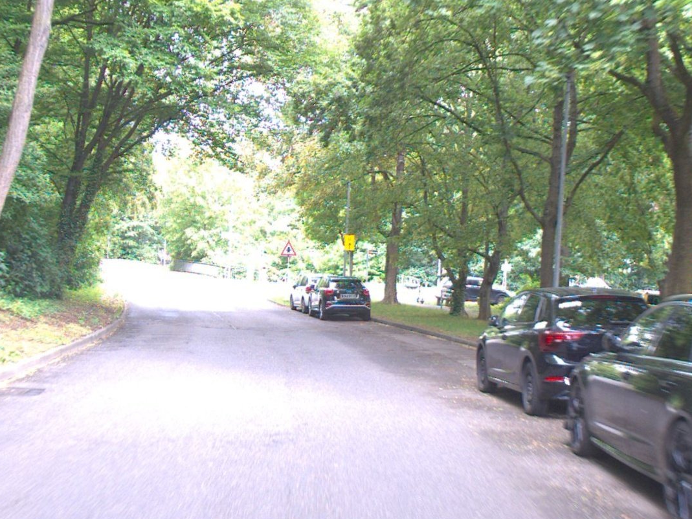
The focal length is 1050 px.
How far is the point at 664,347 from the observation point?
7499 mm

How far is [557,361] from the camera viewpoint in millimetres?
11719

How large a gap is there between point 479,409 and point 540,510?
5497 mm

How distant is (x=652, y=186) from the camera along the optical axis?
32282 millimetres

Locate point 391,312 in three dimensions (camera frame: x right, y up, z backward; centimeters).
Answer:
(178, -197, -4023)

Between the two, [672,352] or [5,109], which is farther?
[5,109]

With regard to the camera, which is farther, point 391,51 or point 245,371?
point 391,51

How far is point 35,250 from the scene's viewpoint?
89.8ft

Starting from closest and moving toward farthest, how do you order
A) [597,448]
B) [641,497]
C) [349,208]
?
[641,497], [597,448], [349,208]

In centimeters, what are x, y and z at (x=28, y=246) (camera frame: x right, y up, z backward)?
(-809, 30, -2689)

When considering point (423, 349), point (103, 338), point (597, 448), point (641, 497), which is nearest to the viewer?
point (641, 497)

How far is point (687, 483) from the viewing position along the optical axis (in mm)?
6457

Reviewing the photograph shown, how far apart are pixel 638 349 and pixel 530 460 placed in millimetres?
1465

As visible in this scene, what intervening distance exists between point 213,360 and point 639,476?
472 inches

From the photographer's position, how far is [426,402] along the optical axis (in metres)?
13.2

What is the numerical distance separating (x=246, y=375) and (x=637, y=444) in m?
9.91

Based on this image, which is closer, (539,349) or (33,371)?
(539,349)

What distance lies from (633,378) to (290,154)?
39472mm

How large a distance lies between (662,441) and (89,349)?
16.3m

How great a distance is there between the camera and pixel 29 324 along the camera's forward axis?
73.8ft

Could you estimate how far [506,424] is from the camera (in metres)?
11.2

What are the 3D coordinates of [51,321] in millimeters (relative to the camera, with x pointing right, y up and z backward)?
(-6895, -1378, -24690)

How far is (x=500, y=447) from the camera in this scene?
9.65 m
